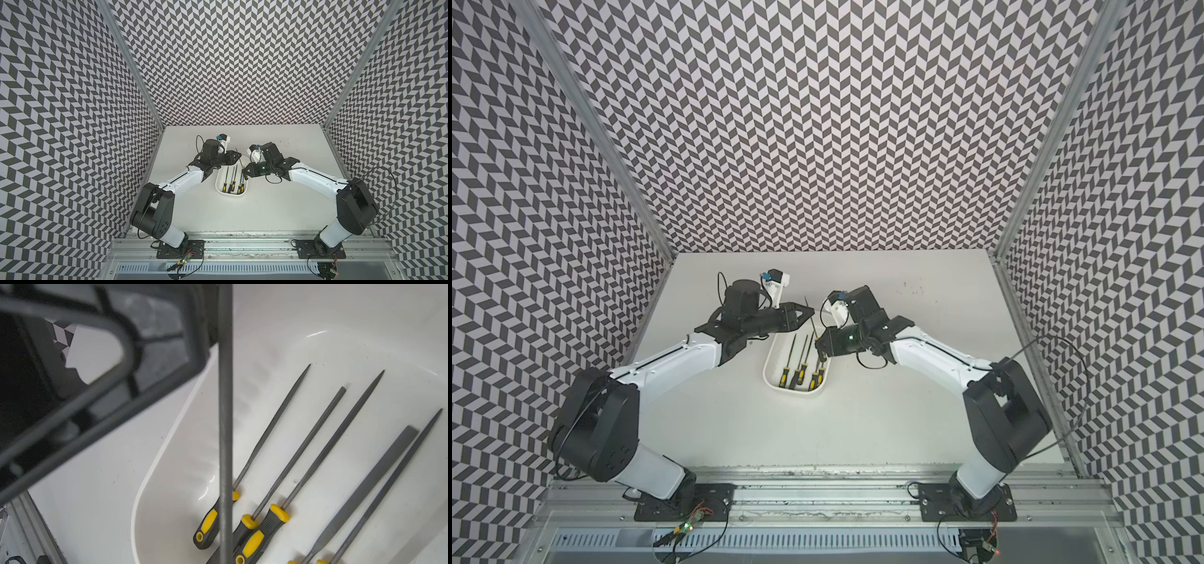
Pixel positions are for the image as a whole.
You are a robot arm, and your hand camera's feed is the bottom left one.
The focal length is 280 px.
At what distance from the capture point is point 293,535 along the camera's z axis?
0.21 m

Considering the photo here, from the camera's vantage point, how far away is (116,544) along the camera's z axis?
317 millimetres

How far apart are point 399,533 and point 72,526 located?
380 millimetres

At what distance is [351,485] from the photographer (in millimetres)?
200

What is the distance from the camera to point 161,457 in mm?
225

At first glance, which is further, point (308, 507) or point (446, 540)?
point (308, 507)

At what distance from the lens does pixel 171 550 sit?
22.8cm

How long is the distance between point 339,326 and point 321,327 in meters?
0.01

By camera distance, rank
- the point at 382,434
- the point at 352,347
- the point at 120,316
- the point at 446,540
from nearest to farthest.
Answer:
the point at 120,316 < the point at 446,540 < the point at 382,434 < the point at 352,347

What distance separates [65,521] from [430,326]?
1.453 ft

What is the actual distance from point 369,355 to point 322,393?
0.04 m

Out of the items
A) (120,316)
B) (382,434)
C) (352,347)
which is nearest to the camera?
(120,316)

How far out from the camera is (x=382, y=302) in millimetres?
176

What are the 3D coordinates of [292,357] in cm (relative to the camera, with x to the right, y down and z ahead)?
(5.4, -5.0, 24.2)

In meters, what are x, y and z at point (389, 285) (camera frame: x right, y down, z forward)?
(0.086, -0.067, 0.164)

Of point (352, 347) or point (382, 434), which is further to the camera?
point (352, 347)

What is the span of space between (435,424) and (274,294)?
128 millimetres

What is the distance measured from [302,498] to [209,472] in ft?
0.28

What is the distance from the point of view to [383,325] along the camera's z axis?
18.9cm

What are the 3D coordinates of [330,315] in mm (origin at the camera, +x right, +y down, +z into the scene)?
(74, -71, 216)

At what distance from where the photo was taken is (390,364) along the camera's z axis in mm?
202

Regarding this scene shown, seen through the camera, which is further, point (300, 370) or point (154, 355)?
point (300, 370)

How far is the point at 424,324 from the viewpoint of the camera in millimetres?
167
